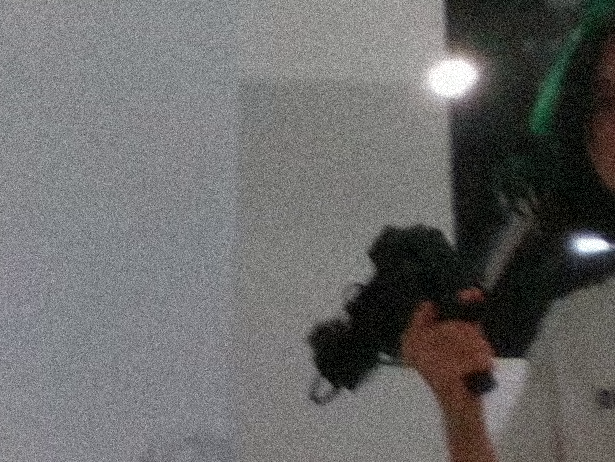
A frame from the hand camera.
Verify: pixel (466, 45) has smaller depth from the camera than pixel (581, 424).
No
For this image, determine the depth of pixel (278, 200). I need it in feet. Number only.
7.0
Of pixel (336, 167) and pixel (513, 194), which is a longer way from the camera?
pixel (336, 167)
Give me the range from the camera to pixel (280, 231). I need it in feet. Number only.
6.9
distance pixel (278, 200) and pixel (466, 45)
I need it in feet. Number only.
11.2
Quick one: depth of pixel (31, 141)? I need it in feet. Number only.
3.2
